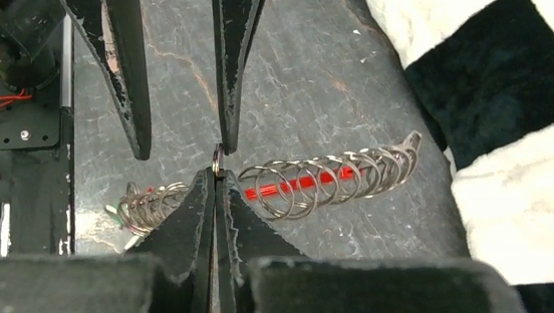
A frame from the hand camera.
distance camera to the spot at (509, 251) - 44.9 cm.
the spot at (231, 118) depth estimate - 14.8 cm.
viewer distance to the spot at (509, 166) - 46.9 cm.
